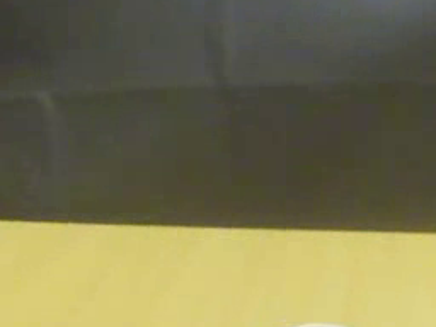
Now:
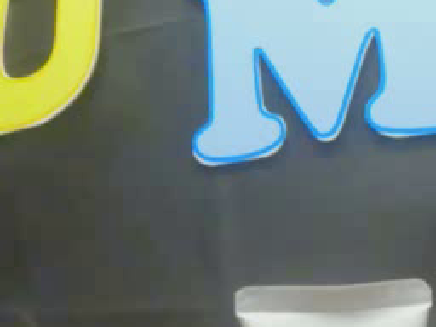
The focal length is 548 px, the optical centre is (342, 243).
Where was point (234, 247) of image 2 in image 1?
[234, 36]
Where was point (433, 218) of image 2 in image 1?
[402, 26]
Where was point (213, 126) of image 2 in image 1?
out of view
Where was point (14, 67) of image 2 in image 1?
out of view
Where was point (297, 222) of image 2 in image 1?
[289, 23]
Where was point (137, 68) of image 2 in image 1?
out of view
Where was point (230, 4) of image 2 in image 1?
out of view
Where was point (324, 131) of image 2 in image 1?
out of view
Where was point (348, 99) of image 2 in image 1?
out of view
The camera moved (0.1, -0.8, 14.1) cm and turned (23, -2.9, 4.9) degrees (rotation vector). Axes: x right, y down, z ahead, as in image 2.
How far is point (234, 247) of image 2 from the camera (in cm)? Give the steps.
In image 1: (234, 36)
Lens distortion: too large to triangulate
Depth ≈ 60.0 cm
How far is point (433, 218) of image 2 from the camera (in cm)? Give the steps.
In image 1: (402, 26)
Lens distortion: too large to triangulate
Depth ≈ 56.2 cm
